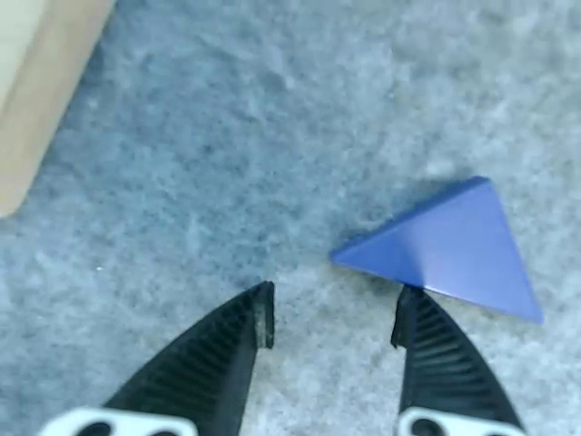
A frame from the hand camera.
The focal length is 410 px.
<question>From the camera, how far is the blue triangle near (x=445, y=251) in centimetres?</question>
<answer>11.6</answer>
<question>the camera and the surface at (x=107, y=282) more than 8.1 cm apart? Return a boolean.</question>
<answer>true</answer>
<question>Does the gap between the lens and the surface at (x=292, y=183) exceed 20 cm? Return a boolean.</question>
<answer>false</answer>
